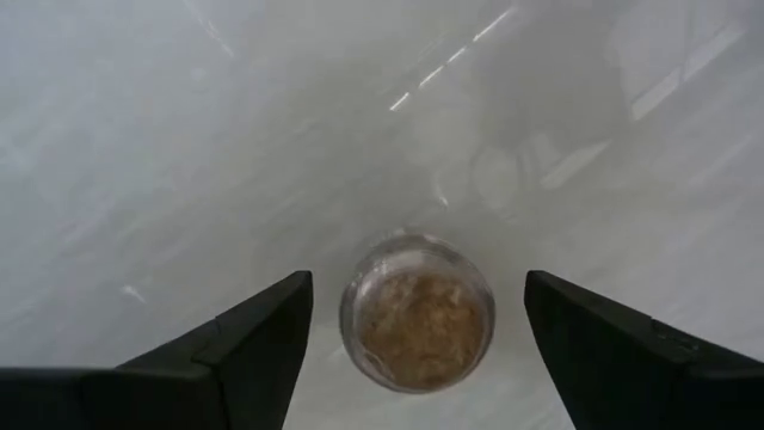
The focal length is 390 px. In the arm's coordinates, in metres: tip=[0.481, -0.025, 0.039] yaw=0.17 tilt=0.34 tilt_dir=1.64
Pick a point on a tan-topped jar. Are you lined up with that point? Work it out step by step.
Tan-topped jar: pixel (417, 313)
Going straight down, the gripper lands at: (421, 286)
Offset right in the image ≈ -0.004 m
Offset up in the image ≈ -0.003 m
Image right, in the arm's axes = (cos(yaw), sin(yaw)) = (cos(0.17), sin(0.17)) = (0.986, 0.169)
Image up, in the arm's axes = (-sin(yaw), cos(yaw)) = (-0.169, 0.986)
Move = offset right × image right + offset up × image up = -0.004 × (0.986, 0.169) + (-0.003) × (-0.169, 0.986) = (-0.003, -0.004) m
Target = tip + move = (0.481, -0.025) + (-0.003, -0.004) = (0.478, -0.029) m
Distance to move = √((-0.003)² + (-0.004)²) = 0.005 m
Lined up (within 0.02 m)? 0.005 < 0.02, so yes
